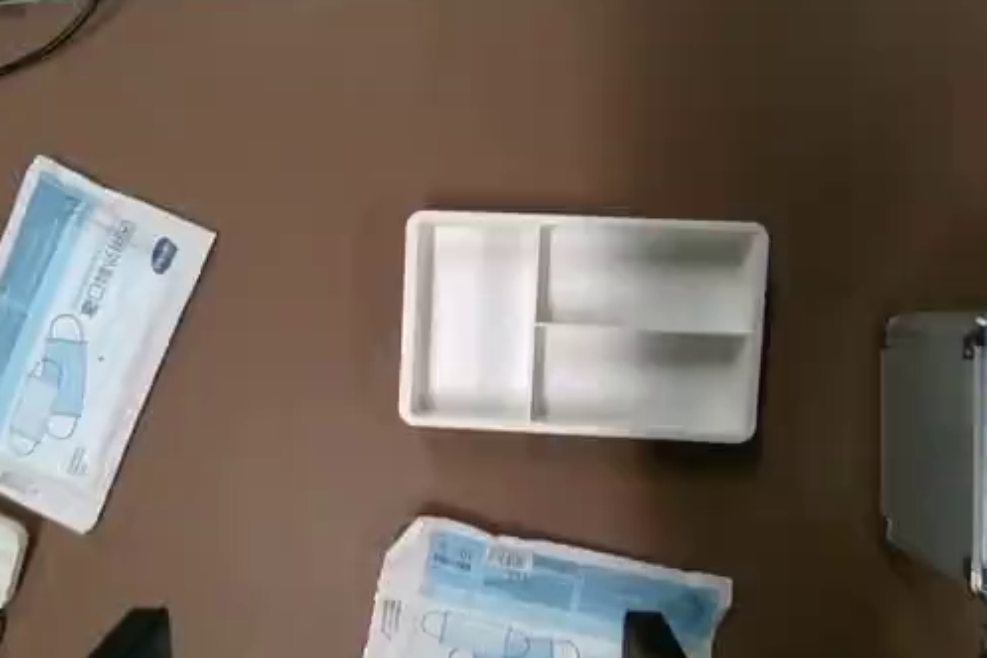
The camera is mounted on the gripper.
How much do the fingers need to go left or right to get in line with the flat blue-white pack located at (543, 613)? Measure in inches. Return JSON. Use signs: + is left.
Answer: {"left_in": -2.9}
